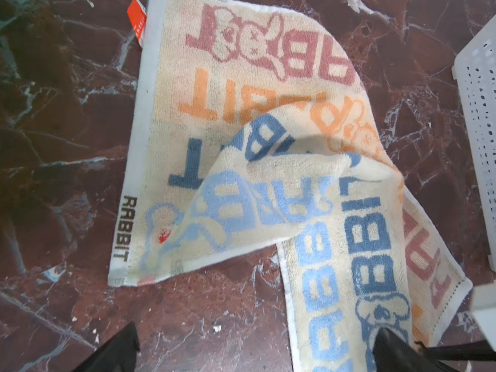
What sign is the orange tag at (137, 10)'s horizontal offset from centre if rightward counts as positive, negative or positive?
negative
To put the orange tag at (137, 10) at the image centre by sliding the object itself, should it move left or right?
right
